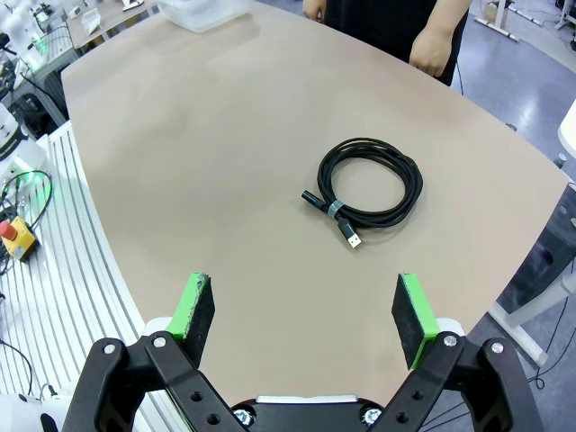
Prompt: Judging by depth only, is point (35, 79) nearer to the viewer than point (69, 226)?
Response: nope

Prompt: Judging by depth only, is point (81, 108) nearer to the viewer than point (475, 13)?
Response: yep

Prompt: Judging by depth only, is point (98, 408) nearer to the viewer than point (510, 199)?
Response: yep

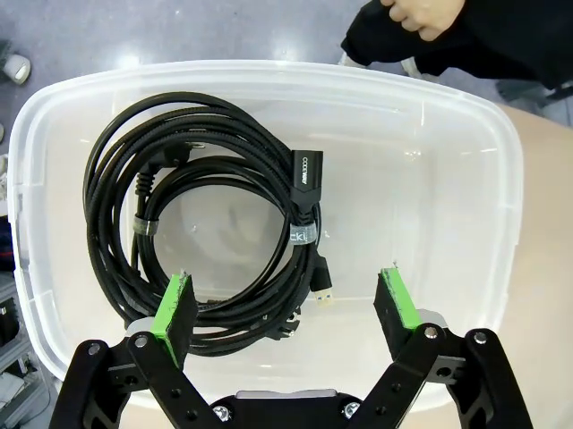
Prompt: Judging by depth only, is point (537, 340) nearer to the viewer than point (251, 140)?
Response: nope

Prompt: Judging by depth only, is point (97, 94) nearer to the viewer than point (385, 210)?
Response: yep

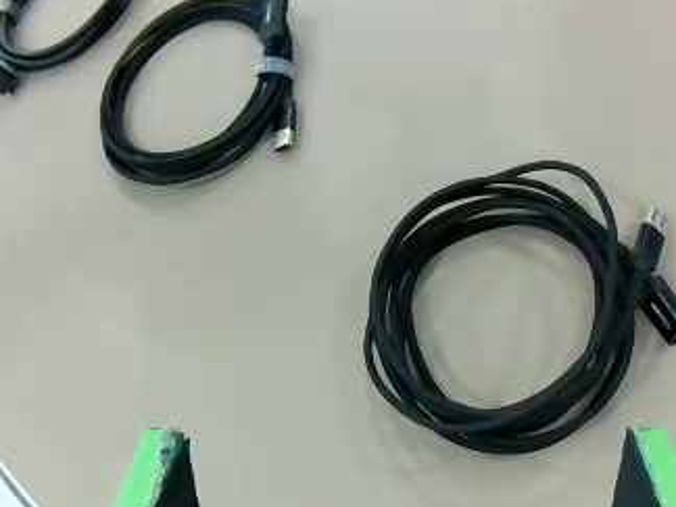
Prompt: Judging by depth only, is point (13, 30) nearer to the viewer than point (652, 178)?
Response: nope

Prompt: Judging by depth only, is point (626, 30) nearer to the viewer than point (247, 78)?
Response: yep

